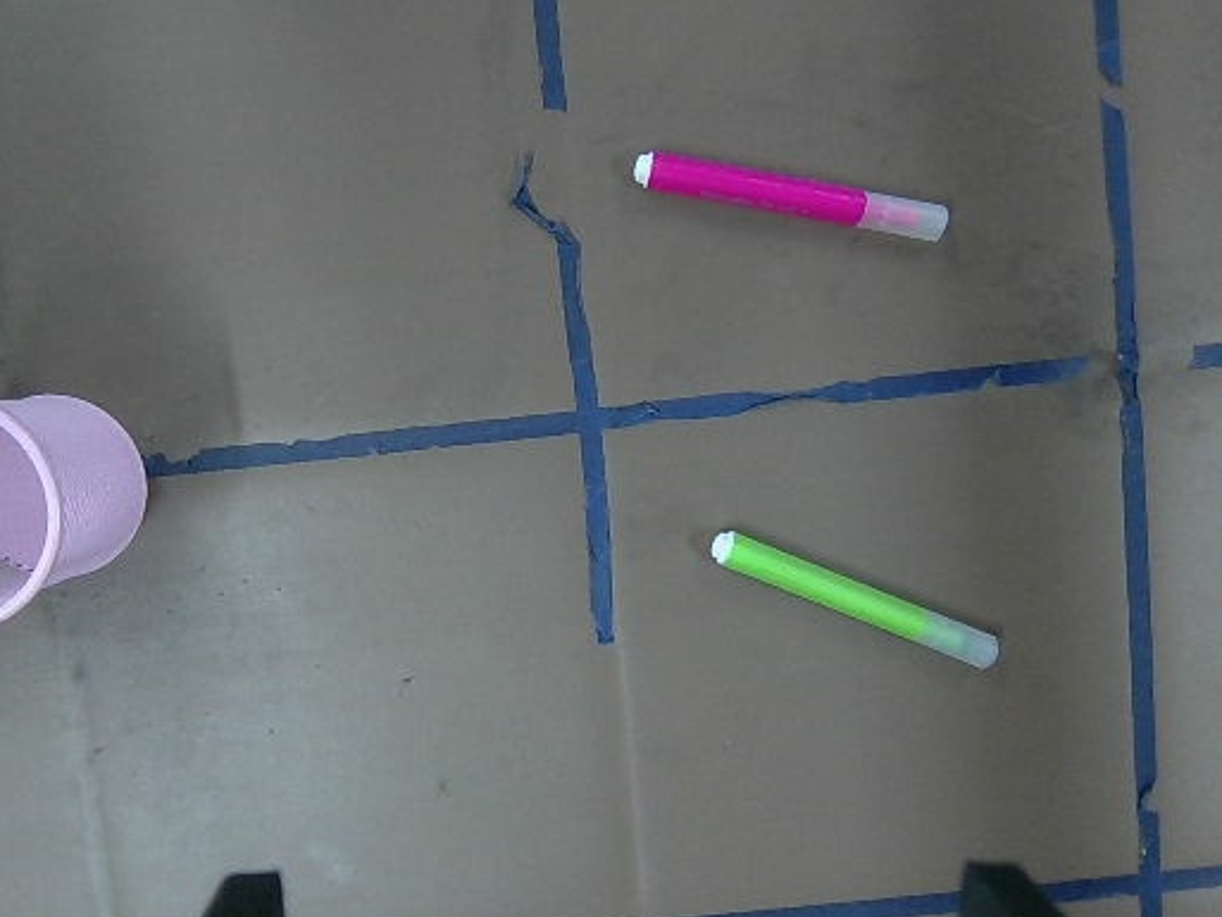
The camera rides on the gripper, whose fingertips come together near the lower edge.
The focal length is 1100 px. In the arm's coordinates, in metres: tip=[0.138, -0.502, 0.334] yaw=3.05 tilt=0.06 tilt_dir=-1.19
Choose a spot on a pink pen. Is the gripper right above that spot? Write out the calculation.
Pink pen: pixel (668, 172)
Where the gripper would land: (582, 589)
Error right in the picture ~ 0.038 m
Error up in the picture ~ 0.180 m
Picture right, in the arm's axes = (cos(yaw), sin(yaw)) = (cos(3.05), sin(3.05)) = (-0.996, 0.091)
Picture up, in the arm's axes = (-sin(yaw), cos(yaw)) = (-0.091, -0.996)
Move = error right * picture right + error up * picture up = 0.038 * (-0.996, 0.091) + 0.180 * (-0.091, -0.996) = (-0.054, -0.176) m
Target = tip + move = (0.138, -0.502) + (-0.054, -0.176) = (0.084, -0.678) m
Distance to move = sqrt((-0.054)**2 + (-0.176)**2) = 0.184 m
Lined up (within 0.02 m)? 0.184 >= 0.02, so no
